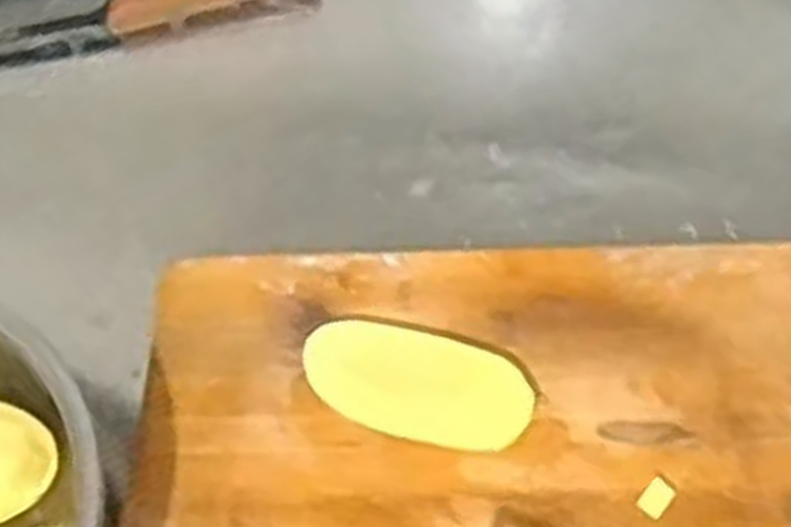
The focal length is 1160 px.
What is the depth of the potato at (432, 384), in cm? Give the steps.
Opposite edges: (301, 360), (533, 411)
True size ≈ 11.8 cm
Size in pixels = √((533 − 301)² + (411 − 360)²) = 238 px
Distance from the camera = focal length × true size / size in pixels = 1160 × 11.8 / 238 = 57.5 cm
